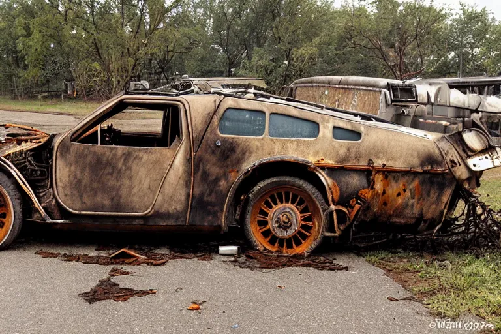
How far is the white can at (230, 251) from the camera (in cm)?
541.0
